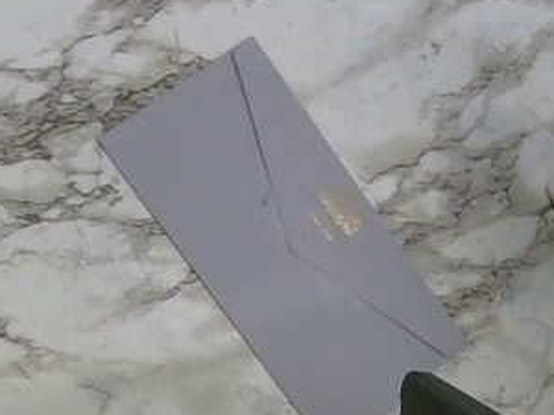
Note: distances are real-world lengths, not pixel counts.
point-to-point distance the spot at pixel [277, 19]–the spot at pixel [285, 345]: 191 mm
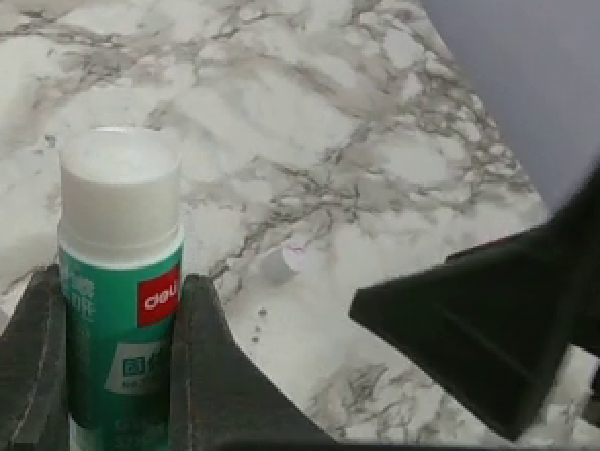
point-to-point distance the spot at pixel [68, 107]–the spot at pixel [418, 17]: 422 mm
